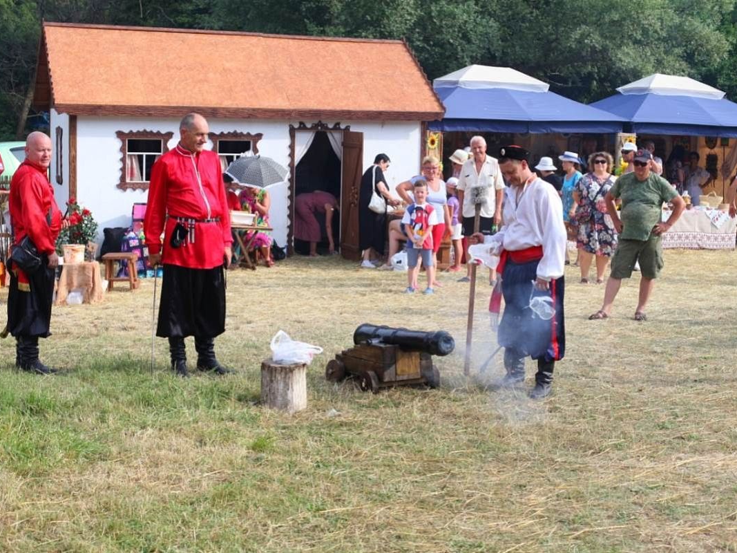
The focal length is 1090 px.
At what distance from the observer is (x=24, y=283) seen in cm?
764

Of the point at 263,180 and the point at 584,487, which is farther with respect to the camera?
the point at 263,180

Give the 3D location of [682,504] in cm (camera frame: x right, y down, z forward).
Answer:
(152, 110, 526)

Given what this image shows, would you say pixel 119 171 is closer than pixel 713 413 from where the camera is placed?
No

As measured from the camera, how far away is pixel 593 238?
13.1 metres

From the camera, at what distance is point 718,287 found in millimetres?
13433

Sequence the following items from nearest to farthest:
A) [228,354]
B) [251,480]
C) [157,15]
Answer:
[251,480]
[228,354]
[157,15]

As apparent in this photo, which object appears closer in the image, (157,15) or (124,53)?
(124,53)

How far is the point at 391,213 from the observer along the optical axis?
1532 centimetres

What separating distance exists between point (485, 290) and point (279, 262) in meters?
4.17

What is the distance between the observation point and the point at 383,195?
15.2 metres

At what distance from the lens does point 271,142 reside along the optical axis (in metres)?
16.4

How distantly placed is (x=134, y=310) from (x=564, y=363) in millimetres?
4807

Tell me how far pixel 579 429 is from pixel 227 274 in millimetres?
8527

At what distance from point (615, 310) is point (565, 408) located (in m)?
4.39

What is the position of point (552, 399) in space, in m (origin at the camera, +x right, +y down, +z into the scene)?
(1.23, 0.82, 7.29)

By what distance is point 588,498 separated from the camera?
5.32 m

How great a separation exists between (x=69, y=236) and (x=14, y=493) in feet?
26.0

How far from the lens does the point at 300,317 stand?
10738 mm

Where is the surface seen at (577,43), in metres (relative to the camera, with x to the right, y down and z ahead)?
(5.11, -5.70, 26.61)

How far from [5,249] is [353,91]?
20.1 ft

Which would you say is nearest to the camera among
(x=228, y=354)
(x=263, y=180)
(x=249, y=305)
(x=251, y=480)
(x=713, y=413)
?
(x=251, y=480)

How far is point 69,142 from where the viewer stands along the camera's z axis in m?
15.3
